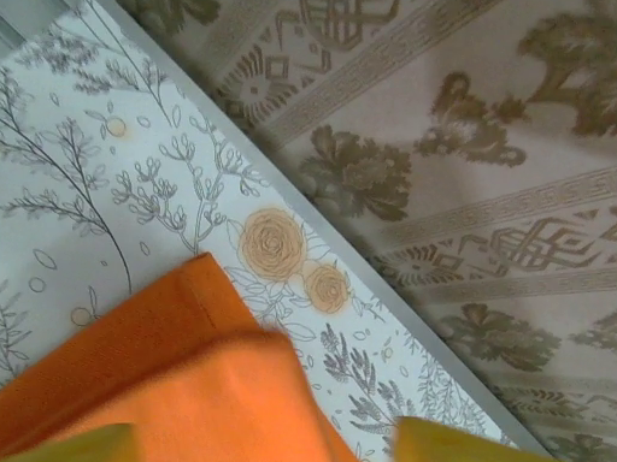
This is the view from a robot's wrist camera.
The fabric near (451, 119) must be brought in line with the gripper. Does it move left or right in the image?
Left.
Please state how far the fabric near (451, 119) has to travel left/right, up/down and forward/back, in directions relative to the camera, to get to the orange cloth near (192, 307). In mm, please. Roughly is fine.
Left by 110 mm; down by 79 mm; forward by 31 mm.
